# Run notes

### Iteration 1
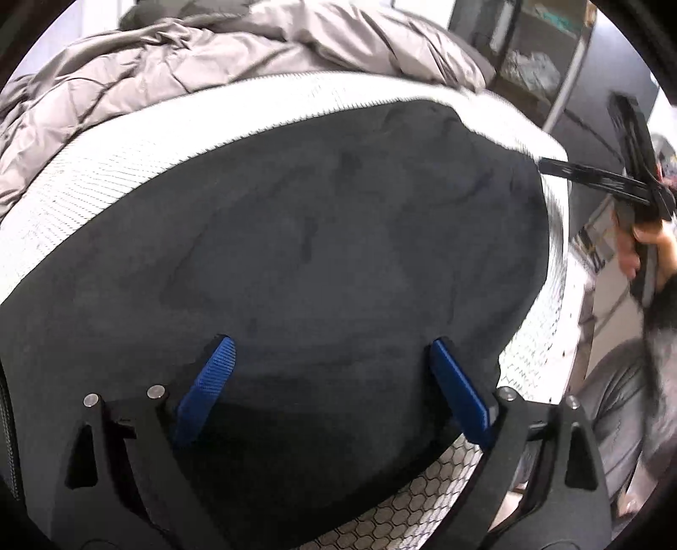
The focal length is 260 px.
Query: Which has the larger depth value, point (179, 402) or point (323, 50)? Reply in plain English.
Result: Point (323, 50), by depth.
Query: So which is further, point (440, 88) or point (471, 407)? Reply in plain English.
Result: I'd go with point (440, 88).

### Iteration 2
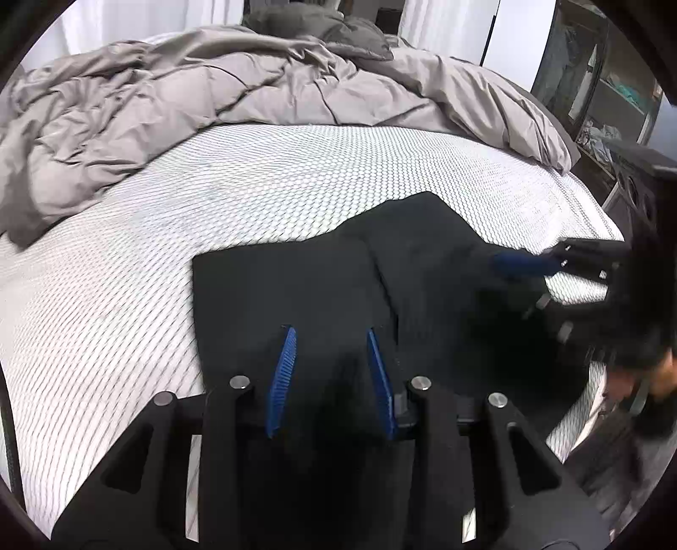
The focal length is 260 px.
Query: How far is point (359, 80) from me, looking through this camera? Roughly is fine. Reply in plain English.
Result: Maybe 49cm.
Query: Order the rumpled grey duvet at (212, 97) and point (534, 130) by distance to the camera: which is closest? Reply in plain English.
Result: The rumpled grey duvet at (212, 97) is the nearer one.
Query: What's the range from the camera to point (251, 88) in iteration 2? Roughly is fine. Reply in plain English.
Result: Maybe 42cm.
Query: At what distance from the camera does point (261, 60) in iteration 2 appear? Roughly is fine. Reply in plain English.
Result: 42cm.
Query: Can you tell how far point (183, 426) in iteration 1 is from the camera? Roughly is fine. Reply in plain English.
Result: Roughly 6cm from the viewpoint.
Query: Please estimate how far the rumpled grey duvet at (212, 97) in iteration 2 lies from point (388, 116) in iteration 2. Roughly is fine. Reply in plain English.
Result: Best guess: 38cm.
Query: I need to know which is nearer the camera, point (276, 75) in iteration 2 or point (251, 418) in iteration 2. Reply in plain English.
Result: It looks like point (251, 418) in iteration 2 is nearer.
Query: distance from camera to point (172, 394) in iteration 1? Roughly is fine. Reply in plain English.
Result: That's 7cm.
